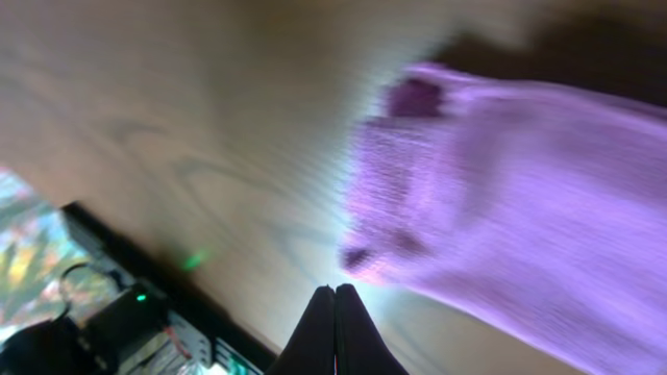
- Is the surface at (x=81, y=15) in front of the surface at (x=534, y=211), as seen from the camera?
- No
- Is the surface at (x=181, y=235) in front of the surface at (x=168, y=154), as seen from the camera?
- No
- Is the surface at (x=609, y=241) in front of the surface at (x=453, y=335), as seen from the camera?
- Yes
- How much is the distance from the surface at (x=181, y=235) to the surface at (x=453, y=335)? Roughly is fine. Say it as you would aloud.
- Two hundred seventy-three millimetres
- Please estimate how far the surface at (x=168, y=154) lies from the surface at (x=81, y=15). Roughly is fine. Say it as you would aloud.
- One hundred thirty-one millimetres
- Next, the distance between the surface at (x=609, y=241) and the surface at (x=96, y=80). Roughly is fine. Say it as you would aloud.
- Three hundred eighty-nine millimetres
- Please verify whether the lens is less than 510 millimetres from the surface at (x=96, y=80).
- Yes
